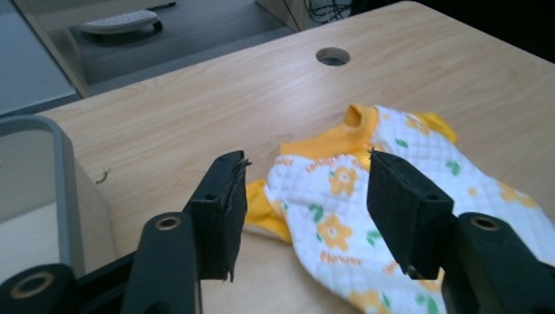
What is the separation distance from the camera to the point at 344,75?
0.38 m

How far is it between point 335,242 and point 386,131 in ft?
0.39

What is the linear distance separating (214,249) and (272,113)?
0.27 meters

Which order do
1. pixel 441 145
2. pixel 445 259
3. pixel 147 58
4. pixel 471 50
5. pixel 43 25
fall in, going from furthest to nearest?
pixel 147 58 > pixel 43 25 > pixel 471 50 > pixel 441 145 > pixel 445 259

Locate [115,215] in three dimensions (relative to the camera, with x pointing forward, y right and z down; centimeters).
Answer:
(25.2, -14.4, 5.2)

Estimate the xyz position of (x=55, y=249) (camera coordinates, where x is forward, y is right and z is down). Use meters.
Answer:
(0.228, -0.180, 0.075)

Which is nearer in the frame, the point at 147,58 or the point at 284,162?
the point at 284,162

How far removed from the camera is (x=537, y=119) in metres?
0.32

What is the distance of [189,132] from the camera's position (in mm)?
316

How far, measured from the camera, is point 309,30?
45.9cm

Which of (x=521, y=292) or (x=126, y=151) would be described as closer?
(x=521, y=292)

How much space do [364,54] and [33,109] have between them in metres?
1.29

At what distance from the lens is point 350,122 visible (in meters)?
0.30

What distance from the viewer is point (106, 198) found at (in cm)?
26.3

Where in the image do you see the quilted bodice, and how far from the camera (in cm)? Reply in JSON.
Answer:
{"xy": [339, 209], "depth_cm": 23.5}

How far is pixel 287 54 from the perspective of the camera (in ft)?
1.36

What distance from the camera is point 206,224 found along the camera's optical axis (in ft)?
0.23

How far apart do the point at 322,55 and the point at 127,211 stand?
32.2 centimetres
